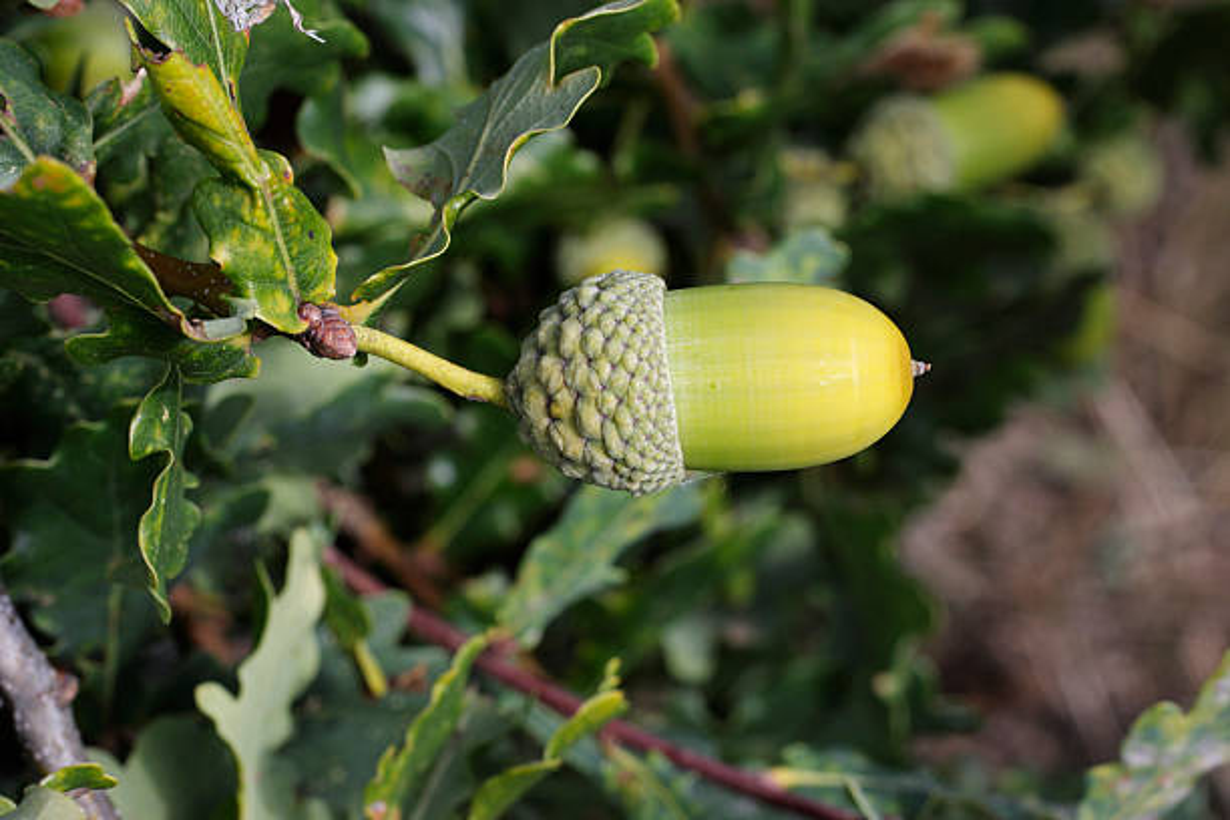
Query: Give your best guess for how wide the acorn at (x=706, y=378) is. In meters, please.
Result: 0.014 meters
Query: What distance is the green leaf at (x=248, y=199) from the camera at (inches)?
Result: 4.7 inches
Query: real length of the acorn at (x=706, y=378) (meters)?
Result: 0.033 meters
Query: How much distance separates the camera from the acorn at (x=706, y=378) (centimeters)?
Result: 12.8 centimeters
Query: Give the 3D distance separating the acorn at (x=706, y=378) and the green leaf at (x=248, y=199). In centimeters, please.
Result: 3.8 centimeters
